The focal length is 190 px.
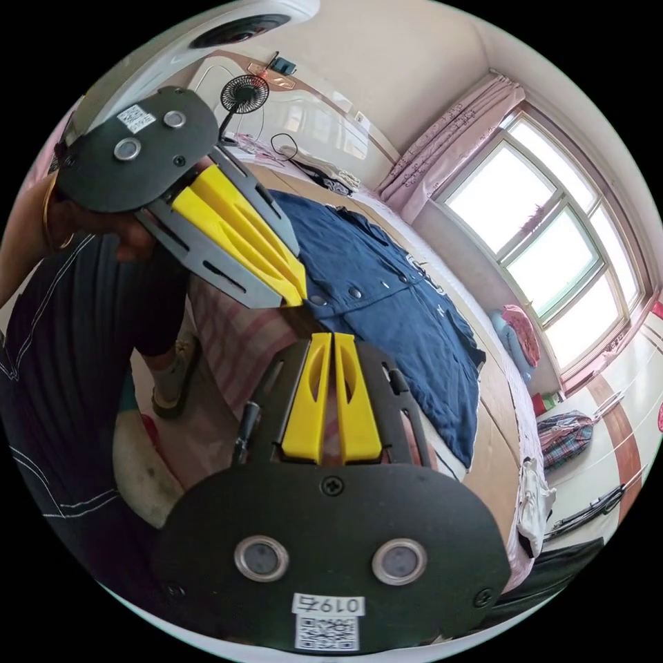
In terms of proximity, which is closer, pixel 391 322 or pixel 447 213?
pixel 391 322

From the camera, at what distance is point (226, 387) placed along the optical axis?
36.8cm

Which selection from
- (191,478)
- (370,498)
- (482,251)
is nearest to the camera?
(370,498)

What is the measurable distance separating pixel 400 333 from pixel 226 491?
30.4 centimetres

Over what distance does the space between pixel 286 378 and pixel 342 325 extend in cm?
16.6

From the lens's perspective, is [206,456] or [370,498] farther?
[206,456]

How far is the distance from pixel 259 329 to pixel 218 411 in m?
0.610

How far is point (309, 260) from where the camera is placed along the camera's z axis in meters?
0.278

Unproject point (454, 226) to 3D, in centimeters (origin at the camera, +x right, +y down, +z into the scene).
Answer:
(141.6, -126.7, 180.4)

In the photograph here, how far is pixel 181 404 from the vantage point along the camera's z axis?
21.95 inches

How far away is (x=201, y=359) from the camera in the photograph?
0.714 meters

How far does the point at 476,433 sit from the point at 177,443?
0.856m

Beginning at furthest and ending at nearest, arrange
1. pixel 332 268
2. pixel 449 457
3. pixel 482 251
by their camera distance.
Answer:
pixel 482 251
pixel 332 268
pixel 449 457

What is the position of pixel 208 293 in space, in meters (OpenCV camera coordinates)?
(-0.204, -0.068, 0.275)

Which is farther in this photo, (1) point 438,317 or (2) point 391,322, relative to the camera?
(1) point 438,317

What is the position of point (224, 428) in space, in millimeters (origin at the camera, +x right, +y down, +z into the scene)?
(-415, 353, 620)

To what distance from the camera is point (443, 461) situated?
0.197m

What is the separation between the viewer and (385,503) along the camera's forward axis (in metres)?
0.039

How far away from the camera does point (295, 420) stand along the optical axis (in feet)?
0.224

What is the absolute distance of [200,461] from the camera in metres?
0.499

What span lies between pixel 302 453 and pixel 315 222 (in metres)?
0.430

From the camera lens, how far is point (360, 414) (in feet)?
0.232

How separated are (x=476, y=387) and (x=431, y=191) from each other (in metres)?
2.375
